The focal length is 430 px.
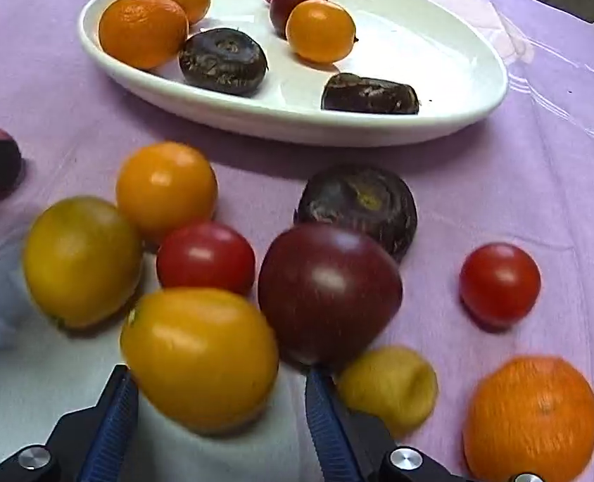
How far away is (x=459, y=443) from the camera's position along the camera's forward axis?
0.120m

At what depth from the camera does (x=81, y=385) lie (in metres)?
0.114

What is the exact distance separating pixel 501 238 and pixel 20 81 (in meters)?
0.276

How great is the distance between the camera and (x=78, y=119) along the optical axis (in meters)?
0.192

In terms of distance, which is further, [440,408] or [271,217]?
[271,217]

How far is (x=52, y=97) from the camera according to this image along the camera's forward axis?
20.3 cm

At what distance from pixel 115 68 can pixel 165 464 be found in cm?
15.3

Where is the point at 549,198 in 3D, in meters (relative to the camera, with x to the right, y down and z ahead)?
(0.136, -0.024, 0.203)

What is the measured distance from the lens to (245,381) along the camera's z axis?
9.8 centimetres

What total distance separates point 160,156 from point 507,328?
141 mm

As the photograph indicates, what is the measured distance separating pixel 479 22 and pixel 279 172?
293 mm

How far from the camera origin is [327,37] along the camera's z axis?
0.728ft

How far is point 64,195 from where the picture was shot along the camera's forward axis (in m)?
0.160

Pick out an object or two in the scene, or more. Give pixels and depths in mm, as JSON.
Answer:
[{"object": "yellow-orange tomato", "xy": [200, 358], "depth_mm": 95}, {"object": "white oval plate", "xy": [446, 68], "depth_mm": 257}, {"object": "mandarin", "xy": [531, 420], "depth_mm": 98}]

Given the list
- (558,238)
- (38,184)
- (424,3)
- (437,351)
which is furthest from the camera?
(424,3)

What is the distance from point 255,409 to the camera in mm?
104

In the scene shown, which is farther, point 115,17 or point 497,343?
point 115,17

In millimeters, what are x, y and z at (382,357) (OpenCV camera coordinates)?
(23, 31, 112)
